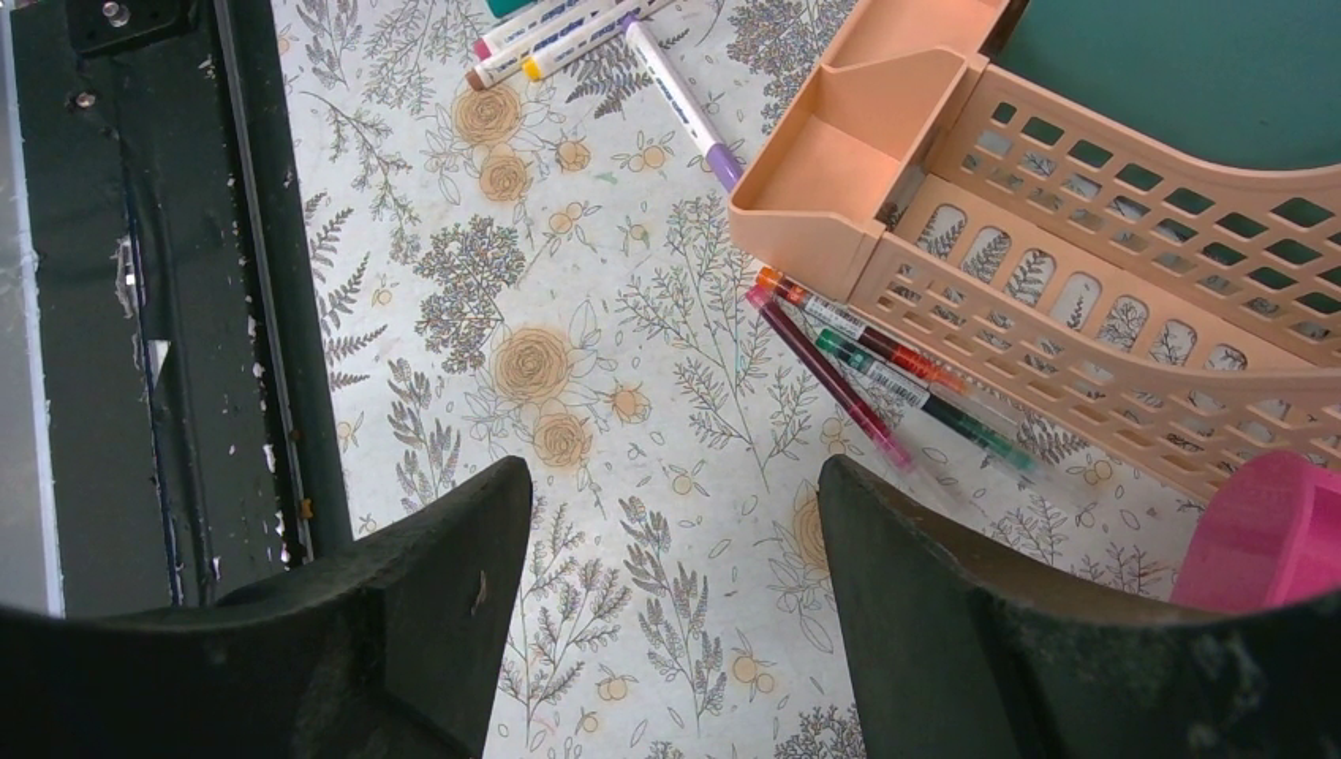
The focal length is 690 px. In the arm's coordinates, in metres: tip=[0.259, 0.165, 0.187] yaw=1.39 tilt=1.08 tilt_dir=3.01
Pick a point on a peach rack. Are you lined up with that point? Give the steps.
Peach rack: at (1049, 206)
Where the gripper would land, going straight down: (713, 502)
Error right in the picture ≈ 0.161 m
Error up in the picture ≈ 0.134 m
Picture right, in the arm's axes = (cos(yaw), sin(yaw)) = (cos(1.39), sin(1.39)) = (0.180, 0.984)
Picture up, in the arm's axes = (-sin(yaw), cos(yaw)) = (-0.984, 0.180)
Move = error right * picture right + error up * picture up = 0.161 * (0.180, 0.984) + 0.134 * (-0.984, 0.180) = (-0.103, 0.183) m
Goal = tip + move = (0.259, 0.165) + (-0.103, 0.183) = (0.156, 0.348) m
Distance to move = sqrt((-0.103)^2 + 0.183^2) = 0.210 m
Lined up (within 0.02 m)? 0.210 >= 0.02, so no
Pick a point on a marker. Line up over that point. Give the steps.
Marker: at (710, 143)
Where the gripper would land, going straight down: (713, 502)
Error right in the picture ≈ 0.002 m
Error up in the picture ≈ 0.177 m
Picture right, in the arm's axes = (cos(yaw), sin(yaw)) = (cos(1.39), sin(1.39)) = (0.180, 0.984)
Picture up, in the arm's axes = (-sin(yaw), cos(yaw)) = (-0.984, 0.180)
Move = error right * picture right + error up * picture up = 0.002 * (0.180, 0.984) + 0.177 * (-0.984, 0.180) = (-0.174, 0.034) m
Goal = tip + move = (0.259, 0.165) + (-0.174, 0.034) = (0.085, 0.199) m
Distance to move = sqrt((-0.174)^2 + 0.034^2) = 0.177 m
Already lined up (within 0.02 m)? 0.177 >= 0.02, so no
